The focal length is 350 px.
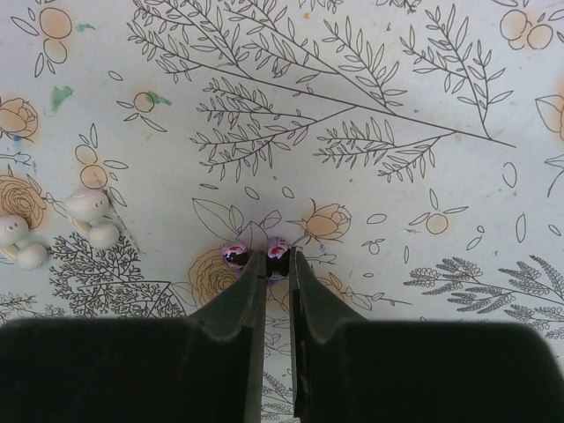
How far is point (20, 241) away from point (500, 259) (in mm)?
224

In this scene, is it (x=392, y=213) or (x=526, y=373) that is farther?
(x=392, y=213)

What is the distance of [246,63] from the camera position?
132 millimetres

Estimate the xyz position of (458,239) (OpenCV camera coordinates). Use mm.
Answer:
(76, 10, 149)

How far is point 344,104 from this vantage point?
0.440ft

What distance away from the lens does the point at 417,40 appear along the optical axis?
0.125 metres

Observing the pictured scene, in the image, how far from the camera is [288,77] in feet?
0.435

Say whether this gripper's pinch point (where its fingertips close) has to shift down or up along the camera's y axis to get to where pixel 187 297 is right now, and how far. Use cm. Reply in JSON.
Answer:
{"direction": "down", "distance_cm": 2.1}

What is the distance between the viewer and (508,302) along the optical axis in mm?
157

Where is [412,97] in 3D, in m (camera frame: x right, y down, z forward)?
(0.050, -0.045, 0.131)

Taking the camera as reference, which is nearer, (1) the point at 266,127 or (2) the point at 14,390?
(2) the point at 14,390

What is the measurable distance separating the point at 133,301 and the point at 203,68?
11.7 centimetres

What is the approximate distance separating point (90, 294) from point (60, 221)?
4.0 cm

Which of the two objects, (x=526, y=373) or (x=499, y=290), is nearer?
(x=526, y=373)

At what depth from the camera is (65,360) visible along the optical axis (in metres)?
0.032

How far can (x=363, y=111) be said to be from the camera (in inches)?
5.29

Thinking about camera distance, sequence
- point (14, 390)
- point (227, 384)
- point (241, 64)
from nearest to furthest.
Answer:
point (14, 390)
point (227, 384)
point (241, 64)

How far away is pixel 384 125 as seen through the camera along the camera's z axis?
13.6 centimetres

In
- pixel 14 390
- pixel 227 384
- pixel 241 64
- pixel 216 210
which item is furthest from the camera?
pixel 216 210

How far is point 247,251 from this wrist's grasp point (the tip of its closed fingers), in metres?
0.017

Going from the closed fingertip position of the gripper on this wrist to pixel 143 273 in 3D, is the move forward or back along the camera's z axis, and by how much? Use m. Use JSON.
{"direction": "forward", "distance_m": 0.019}

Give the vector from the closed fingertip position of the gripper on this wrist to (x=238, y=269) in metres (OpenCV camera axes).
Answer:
(-0.019, 0.006, 0.011)

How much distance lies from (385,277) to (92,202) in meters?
0.132

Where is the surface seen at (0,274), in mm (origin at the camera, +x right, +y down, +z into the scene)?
(-144, 30, 175)

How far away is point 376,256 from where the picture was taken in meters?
0.155

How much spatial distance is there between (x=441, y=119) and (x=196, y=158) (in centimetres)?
10.0

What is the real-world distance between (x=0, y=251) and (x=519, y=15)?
0.238 meters
